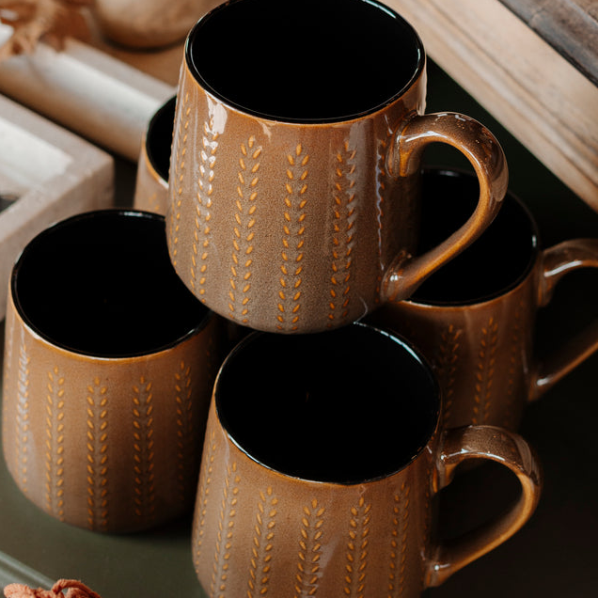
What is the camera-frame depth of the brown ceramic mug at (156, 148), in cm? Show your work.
Edge pixels: (172, 97), (163, 215)
Actual span parallel to the image plane ≈ 5.8 cm
Span in pixels = √((172 - 163)² + (215 - 97)²) = 118 px
Focal length ≈ 1070 px
Distance = focal length · actual span / span in pixels = 1070 · 5.8 / 118 = 52.6 cm
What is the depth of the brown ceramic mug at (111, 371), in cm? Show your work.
Edge pixels: (111, 209), (111, 532)
Actual span parallel to the image plane ≈ 13.9 cm
Span in pixels = 532 - 209 = 323 px
Distance = focal length · actual span / span in pixels = 1070 · 13.9 / 323 = 46.0 cm
